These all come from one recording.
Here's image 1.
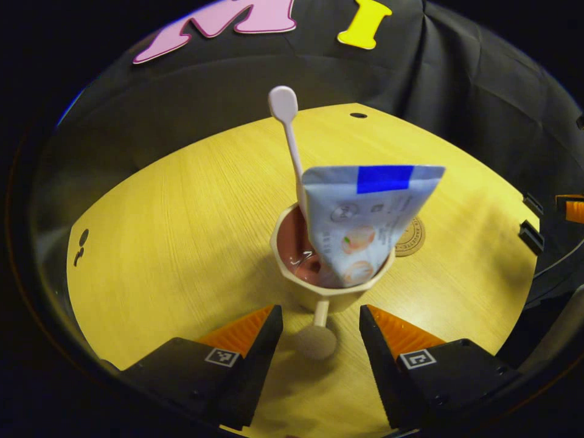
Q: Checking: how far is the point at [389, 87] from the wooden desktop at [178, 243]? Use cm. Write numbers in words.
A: Eighty-four centimetres.
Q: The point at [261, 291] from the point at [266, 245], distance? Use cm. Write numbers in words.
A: Six centimetres.
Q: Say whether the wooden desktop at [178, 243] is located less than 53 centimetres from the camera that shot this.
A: Yes.
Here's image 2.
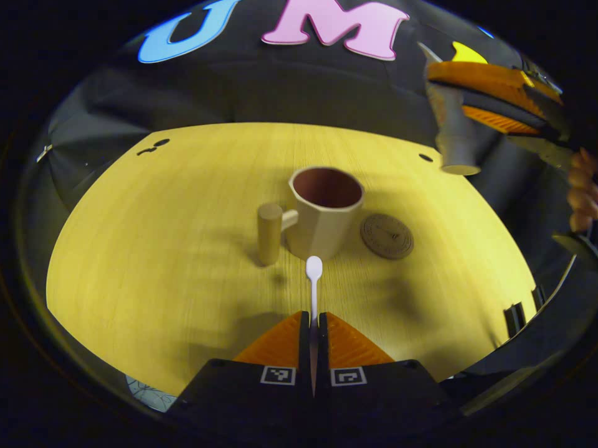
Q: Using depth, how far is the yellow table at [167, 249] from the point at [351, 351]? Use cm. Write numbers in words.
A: Twenty-five centimetres.
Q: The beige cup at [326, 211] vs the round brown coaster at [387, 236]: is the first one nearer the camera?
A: Yes.
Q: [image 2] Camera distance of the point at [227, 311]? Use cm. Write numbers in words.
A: Nineteen centimetres.
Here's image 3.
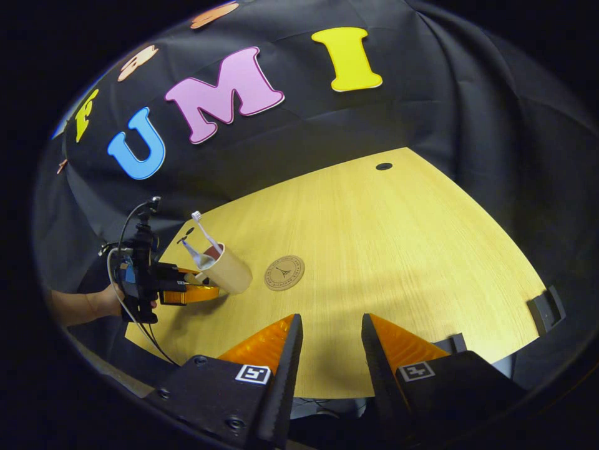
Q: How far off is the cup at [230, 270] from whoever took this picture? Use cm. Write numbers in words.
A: Thirty-eight centimetres.
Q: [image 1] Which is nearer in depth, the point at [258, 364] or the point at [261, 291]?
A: The point at [258, 364].
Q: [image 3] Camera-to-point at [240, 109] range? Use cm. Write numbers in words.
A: Fifty-six centimetres.
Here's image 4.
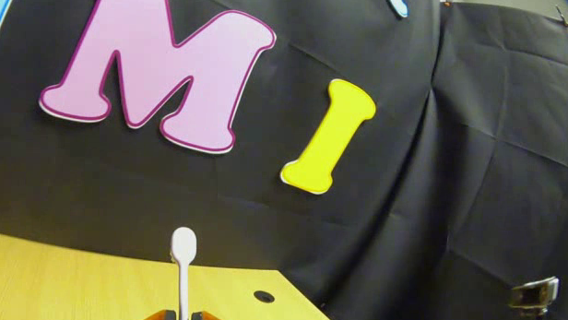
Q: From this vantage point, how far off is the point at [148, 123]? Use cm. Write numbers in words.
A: Forty-four centimetres.
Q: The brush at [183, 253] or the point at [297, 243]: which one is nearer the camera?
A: The brush at [183, 253].
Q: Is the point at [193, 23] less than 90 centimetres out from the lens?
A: Yes.
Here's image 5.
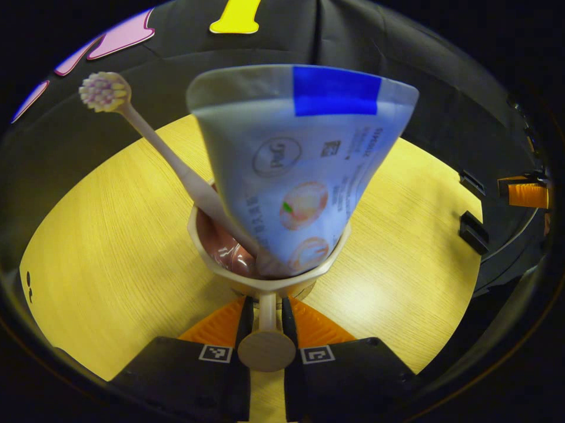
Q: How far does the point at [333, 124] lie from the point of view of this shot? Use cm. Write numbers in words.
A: Five centimetres.
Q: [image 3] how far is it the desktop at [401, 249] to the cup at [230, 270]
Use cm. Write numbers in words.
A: Thirty-three centimetres.
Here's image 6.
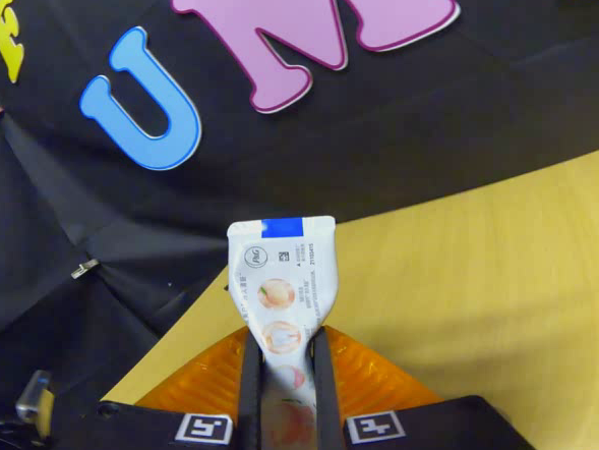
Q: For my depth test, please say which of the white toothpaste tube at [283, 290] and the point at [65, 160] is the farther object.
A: The point at [65, 160].
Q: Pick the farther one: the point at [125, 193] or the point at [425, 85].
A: The point at [125, 193].
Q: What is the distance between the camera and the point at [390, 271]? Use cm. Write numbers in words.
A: Fifty-three centimetres.
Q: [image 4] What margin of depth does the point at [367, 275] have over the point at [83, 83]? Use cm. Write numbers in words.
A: Fifty centimetres.
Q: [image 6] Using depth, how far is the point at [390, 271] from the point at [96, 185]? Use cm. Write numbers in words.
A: Seventy-seven centimetres.
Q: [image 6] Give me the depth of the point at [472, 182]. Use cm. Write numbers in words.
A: Fifty-six centimetres.
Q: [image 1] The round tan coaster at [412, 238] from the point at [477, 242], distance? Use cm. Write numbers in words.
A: Thirteen centimetres.
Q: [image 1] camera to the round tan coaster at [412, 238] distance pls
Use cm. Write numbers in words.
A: Twenty-one centimetres.
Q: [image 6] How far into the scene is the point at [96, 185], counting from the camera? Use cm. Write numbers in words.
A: Seventy-six centimetres.
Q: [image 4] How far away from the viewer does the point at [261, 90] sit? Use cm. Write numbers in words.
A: Fifty-five centimetres.
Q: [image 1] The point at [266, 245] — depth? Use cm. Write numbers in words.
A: Twenty-two centimetres.
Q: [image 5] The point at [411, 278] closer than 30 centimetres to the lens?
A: Yes.
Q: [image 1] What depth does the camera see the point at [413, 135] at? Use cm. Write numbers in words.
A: Thirty-nine centimetres.
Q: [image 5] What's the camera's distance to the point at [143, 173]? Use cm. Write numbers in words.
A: Twenty-five centimetres.
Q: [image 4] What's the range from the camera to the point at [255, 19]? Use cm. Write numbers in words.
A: Fifty centimetres.
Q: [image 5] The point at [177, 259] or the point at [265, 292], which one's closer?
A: The point at [265, 292].
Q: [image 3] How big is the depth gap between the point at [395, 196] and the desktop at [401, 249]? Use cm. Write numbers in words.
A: Thirteen centimetres.
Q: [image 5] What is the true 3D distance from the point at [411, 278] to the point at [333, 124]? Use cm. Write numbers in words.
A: Twenty-one centimetres.
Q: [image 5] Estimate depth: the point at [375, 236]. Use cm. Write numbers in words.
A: Twenty centimetres.
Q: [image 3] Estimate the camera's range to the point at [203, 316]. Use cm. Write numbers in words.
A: Thirty-nine centimetres.
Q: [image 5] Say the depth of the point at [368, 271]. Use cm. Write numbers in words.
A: Seventeen centimetres.
